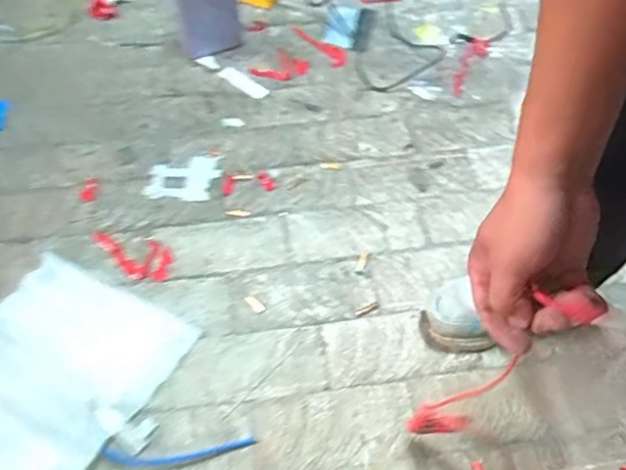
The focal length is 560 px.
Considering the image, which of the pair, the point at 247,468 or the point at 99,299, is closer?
the point at 247,468

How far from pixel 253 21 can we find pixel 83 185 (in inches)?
22.39

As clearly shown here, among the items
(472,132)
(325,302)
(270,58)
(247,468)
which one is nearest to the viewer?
(247,468)

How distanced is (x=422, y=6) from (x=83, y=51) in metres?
0.81

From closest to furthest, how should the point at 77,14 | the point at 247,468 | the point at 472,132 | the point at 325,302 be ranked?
the point at 247,468 < the point at 325,302 < the point at 472,132 < the point at 77,14

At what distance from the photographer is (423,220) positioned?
1.00 m

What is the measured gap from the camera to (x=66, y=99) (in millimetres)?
1215

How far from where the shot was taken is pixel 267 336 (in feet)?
2.90

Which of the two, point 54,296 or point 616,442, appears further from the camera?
point 54,296

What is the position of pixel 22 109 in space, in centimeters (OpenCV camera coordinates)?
(-61.7, -26.6, 119.3)

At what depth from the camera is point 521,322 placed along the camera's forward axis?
43.7 centimetres

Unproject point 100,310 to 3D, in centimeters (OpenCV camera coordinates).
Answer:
(-34.7, 12.4, 91.1)

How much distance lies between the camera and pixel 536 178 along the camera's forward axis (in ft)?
1.33

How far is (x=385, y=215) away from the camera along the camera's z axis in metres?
1.01

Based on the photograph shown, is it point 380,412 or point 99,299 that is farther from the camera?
point 99,299

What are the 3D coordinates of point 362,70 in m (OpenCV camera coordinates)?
(0.107, -0.355, 1.221)

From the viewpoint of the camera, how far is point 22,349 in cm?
86.9

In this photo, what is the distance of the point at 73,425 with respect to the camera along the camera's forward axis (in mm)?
786

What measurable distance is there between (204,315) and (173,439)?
196 mm

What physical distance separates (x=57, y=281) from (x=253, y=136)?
0.46 meters

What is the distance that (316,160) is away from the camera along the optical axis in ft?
3.58

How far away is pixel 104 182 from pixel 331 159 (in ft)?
1.43

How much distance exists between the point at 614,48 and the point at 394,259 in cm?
60.3
